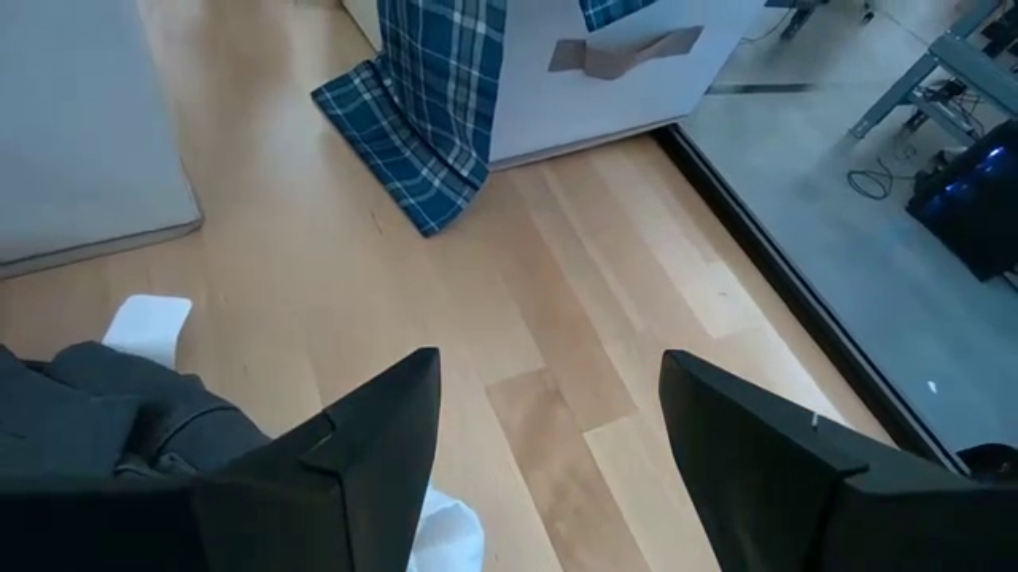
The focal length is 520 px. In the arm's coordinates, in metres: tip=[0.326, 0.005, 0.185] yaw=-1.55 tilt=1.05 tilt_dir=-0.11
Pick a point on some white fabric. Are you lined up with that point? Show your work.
White fabric: at (450, 533)
Going straight down, the gripper lands at: (443, 554)
Offset right in the image ≈ 0.003 m
Offset up in the image ≈ 0.010 m
Image right, in the arm's axes = (cos(yaw), sin(yaw)) = (cos(-1.55), sin(-1.55)) = (0.021, -1.000)
Image up, in the arm's axes = (-sin(yaw), cos(yaw)) = (1.000, 0.021)
Move = offset right * image right + offset up * image up = 0.003 * (0.021, -1.000) + 0.010 * (1.000, 0.021) = (0.010, -0.003) m
New position = tip + move = (0.326, 0.005) + (0.010, -0.003) = (0.336, 0.002) m
Distance to move = sqrt(0.010^2 + (-0.003)^2) = 0.010 m
Lined up (within 0.02 m)? 0.010 < 0.02, so yes
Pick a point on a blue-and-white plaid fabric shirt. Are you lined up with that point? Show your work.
Blue-and-white plaid fabric shirt: at (407, 105)
Going straight down, the gripper lands at: (443, 554)
Offset right in the image ≈ -0.057 m
Offset up in the image ≈ 0.298 m
Image right, in the arm's axes = (cos(yaw), sin(yaw)) = (cos(-1.55), sin(-1.55)) = (0.021, -1.000)
Image up, in the arm's axes = (-sin(yaw), cos(yaw)) = (1.000, 0.021)
Move = offset right * image right + offset up * image up = -0.057 * (0.021, -1.000) + 0.298 * (1.000, 0.021) = (0.297, 0.063) m
New position = tip + move = (0.326, 0.005) + (0.297, 0.063) = (0.623, 0.068) m
Distance to move = sqrt(0.297^2 + 0.063^2) = 0.304 m
Lined up (within 0.02 m)? 0.304 >= 0.02, so no
